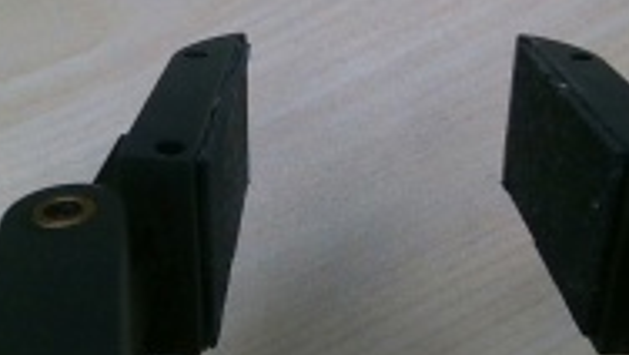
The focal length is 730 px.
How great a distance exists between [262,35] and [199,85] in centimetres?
6.6

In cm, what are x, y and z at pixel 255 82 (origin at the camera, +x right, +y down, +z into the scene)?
(-1.2, -2.0, 15.2)

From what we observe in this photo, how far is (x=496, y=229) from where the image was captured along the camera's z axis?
0.140 m

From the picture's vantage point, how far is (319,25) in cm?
15.8

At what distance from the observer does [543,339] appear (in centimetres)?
13.3

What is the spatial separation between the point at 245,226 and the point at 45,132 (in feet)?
0.148

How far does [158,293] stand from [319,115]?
2.87 inches

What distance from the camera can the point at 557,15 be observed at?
0.523 ft

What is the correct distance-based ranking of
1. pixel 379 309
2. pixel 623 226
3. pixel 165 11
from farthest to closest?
pixel 165 11
pixel 379 309
pixel 623 226

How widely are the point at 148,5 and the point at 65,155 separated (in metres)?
0.038

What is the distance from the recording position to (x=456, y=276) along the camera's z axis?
137 millimetres

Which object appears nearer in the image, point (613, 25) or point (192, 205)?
point (192, 205)

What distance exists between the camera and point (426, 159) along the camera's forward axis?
146 millimetres

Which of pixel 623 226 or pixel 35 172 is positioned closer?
pixel 623 226

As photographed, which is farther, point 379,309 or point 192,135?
point 379,309

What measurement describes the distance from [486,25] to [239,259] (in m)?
0.074

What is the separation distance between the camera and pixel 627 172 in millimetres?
76

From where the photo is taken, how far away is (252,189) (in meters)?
0.143

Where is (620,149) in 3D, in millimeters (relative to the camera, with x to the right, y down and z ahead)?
(33, -3, 77)

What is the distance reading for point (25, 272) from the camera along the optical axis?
0.066 metres

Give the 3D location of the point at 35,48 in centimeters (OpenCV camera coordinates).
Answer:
(-5.9, -2.8, 15.4)

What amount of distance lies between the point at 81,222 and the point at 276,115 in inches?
3.12

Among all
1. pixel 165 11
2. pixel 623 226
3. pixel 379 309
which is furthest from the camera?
pixel 165 11
